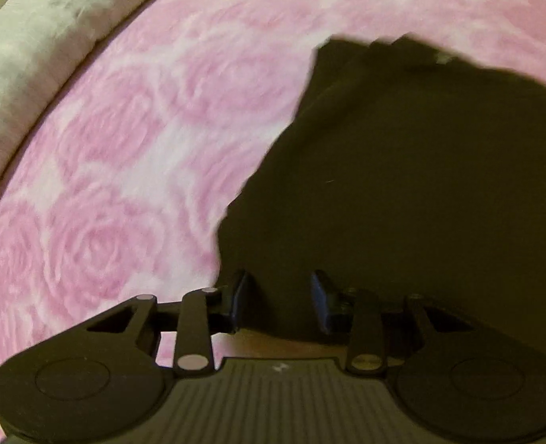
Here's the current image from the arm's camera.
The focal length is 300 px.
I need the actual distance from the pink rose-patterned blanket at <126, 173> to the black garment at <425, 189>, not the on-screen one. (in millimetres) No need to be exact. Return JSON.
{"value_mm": 229}
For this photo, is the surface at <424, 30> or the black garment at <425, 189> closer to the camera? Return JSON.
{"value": "black garment at <425, 189>"}
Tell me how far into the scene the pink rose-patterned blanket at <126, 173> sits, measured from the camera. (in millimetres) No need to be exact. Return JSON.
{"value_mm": 230}
